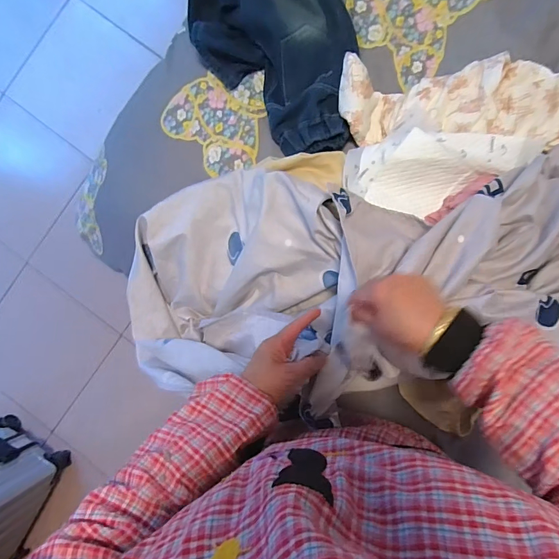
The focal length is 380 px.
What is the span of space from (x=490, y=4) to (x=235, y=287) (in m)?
0.663

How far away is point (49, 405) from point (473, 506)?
1.518 metres

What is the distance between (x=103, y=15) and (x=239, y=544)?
5.112ft

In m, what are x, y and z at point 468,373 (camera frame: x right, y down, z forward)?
(0.161, 0.080, 0.307)

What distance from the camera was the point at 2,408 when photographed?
1.346 m

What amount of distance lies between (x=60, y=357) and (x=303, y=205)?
1216 mm

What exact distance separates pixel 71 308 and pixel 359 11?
1.233 metres

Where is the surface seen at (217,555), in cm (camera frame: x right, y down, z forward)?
(-3.1, 14.5, 19.9)

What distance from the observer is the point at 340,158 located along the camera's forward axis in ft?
2.209

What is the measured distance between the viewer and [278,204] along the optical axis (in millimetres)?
616

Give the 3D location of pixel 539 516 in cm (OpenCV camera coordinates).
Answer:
(14.0, 12.7, 18.9)

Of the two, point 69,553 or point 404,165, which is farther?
point 404,165

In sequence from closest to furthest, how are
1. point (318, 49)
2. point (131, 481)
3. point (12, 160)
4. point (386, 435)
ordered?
point (131, 481) → point (386, 435) → point (318, 49) → point (12, 160)

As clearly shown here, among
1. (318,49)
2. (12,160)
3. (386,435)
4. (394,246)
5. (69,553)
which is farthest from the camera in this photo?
(12,160)

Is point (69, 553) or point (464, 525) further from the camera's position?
point (69, 553)

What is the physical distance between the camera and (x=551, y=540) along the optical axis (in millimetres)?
175

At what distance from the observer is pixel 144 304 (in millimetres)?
741

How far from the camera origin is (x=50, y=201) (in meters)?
1.323

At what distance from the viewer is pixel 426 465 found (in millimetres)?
242

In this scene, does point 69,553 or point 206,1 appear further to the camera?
point 206,1

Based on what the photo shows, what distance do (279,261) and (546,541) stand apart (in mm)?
496

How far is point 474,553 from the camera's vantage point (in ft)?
0.604

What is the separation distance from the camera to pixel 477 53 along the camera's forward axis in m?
0.673
